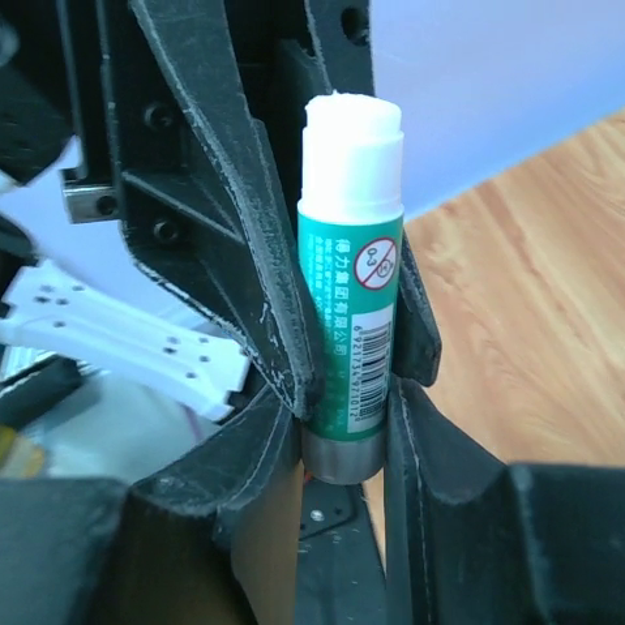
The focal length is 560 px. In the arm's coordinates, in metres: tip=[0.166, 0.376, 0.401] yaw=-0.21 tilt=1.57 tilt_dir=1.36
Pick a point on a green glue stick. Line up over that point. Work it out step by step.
Green glue stick: at (351, 261)
Going straight down, the gripper lands at: (319, 377)
Gap right in the picture ≈ 0.030 m
Gap up in the picture ≈ -0.013 m (measured in the arm's xy plane; from this camera angle, the point appears above the landing spot)
Picture right, in the arm's axes = (cos(yaw), sin(yaw)) = (cos(-0.21), sin(-0.21)) = (0.978, -0.208)
Picture up, in the arm's axes = (-sin(yaw), cos(yaw)) = (0.208, 0.978)
Move = gap right × picture right + gap up × picture up = 0.030 × (0.978, -0.208) + (-0.013) × (0.208, 0.978) = (0.027, -0.019) m
Target = tip + move = (0.166, 0.376) + (0.027, -0.019) = (0.193, 0.357) m
Length of the move = √(0.027² + (-0.019)²) = 0.033 m
Already lined up (within 0.02 m)? 0.033 ≥ 0.02, so no
